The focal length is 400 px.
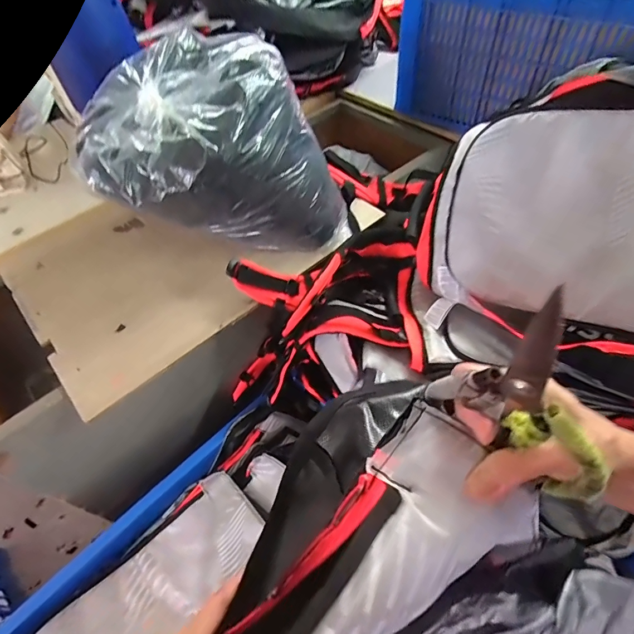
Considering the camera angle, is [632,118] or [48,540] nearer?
[632,118]

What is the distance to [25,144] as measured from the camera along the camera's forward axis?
109.8 cm

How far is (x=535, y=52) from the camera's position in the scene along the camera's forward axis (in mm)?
780

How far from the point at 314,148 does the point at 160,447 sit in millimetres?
712

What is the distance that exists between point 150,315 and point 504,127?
2.260 feet

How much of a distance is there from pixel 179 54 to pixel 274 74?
197 mm

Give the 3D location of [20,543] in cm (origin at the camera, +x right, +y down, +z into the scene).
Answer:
(-86.9, 66.5, 117.7)

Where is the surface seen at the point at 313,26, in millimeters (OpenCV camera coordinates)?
(-9, -739, 1019)

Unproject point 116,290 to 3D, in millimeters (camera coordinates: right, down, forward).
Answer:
(-389, -51, 777)

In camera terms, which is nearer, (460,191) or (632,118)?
(632,118)

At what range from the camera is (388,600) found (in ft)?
0.70

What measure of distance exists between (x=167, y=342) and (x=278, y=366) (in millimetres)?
305

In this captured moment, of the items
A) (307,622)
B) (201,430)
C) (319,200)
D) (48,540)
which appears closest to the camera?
(307,622)

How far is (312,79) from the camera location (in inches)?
43.59

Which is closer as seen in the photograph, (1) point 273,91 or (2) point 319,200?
(1) point 273,91

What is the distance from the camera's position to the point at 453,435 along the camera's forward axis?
24.3 centimetres

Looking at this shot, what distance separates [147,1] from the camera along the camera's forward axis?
48.02 inches

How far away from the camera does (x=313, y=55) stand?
1071 millimetres

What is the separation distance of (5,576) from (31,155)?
1.16 metres

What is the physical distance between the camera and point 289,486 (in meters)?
0.31

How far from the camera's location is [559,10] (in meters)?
0.69

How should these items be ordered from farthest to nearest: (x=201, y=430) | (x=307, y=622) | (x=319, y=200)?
(x=201, y=430) > (x=319, y=200) > (x=307, y=622)

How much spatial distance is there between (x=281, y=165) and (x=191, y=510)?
2.174ft
